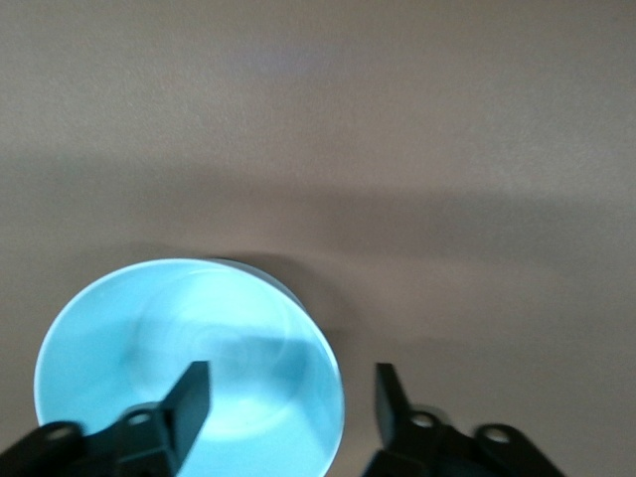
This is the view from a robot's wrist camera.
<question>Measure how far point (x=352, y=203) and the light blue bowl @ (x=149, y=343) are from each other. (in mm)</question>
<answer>Just about 116 mm.</answer>
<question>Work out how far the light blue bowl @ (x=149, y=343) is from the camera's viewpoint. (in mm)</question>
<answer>Looks like 182 mm.</answer>
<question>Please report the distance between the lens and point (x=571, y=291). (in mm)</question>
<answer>Its depth is about 183 mm.</answer>
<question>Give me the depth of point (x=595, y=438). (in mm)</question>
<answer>The camera is 198 mm from point (x=595, y=438).</answer>
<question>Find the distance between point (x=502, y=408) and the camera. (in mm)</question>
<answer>The camera is 195 mm from point (x=502, y=408).</answer>
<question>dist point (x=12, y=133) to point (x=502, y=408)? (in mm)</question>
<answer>I'd say 267 mm.</answer>
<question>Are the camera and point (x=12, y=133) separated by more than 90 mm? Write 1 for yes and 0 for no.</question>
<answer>1</answer>
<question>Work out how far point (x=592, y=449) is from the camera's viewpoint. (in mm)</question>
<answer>Estimated at 199 mm.</answer>
